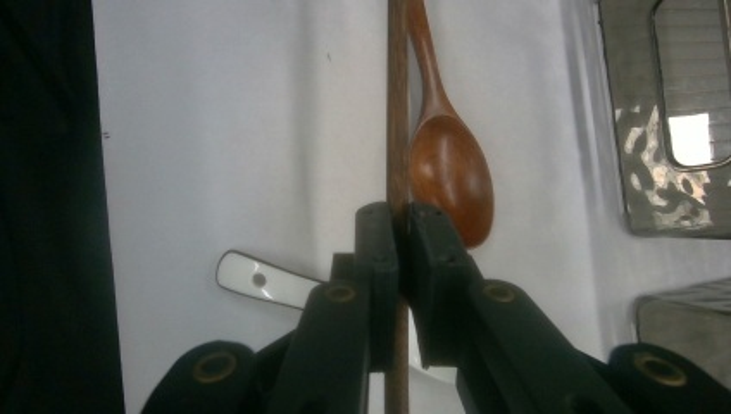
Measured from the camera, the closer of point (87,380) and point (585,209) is point (87,380).
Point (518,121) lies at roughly 0.202 m from the camera.
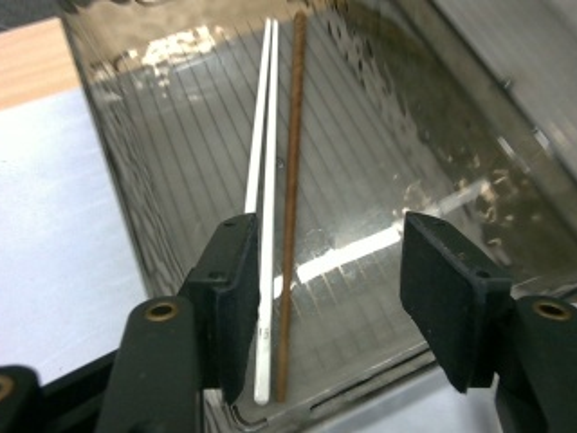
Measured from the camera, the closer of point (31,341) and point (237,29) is point (31,341).
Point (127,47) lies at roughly 0.276 m from the camera.
